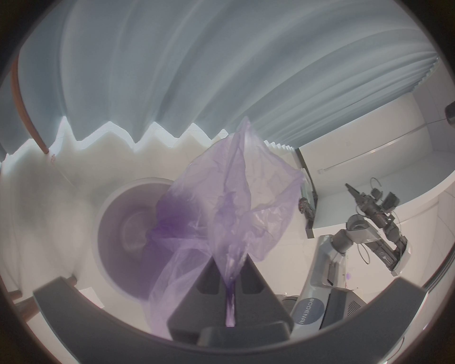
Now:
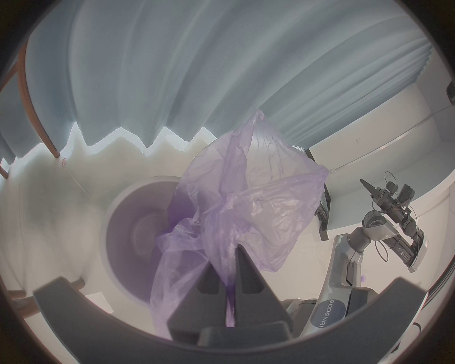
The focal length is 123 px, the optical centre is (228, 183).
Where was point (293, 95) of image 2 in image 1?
[285, 96]
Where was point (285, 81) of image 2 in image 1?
[277, 82]
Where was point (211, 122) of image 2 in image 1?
[201, 119]
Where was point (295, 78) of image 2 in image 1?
[288, 80]
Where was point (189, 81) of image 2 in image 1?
[181, 77]
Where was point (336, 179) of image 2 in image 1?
[324, 179]
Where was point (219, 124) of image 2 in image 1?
[210, 121]
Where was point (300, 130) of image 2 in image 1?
[291, 130]
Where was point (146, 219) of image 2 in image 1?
[134, 215]
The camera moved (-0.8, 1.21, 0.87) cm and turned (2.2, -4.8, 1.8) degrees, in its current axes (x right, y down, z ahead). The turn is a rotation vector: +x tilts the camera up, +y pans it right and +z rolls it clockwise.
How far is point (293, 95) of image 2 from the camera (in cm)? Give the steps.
Same point in image 1: (285, 96)
Lens distortion: too large to triangulate
Depth ≈ 49.2 cm
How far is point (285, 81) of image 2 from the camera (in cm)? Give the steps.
Same point in image 1: (277, 82)
Lens distortion: too large to triangulate
Depth ≈ 35.7 cm
